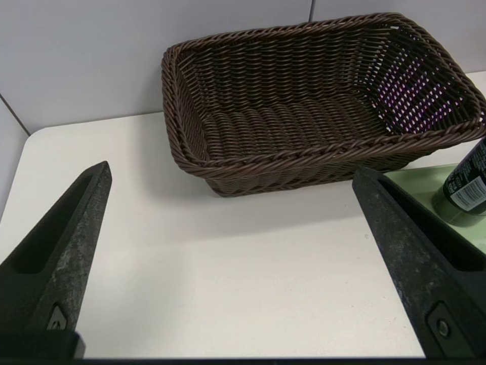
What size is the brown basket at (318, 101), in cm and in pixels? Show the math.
True size ≈ 30.0 cm
Edge pixels: (166, 123), (472, 83)
Apparent size = √((472 - 166)² + (123 - 83)²) = 309 px
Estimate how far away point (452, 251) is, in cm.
8.1
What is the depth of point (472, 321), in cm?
6.6
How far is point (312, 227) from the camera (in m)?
0.348
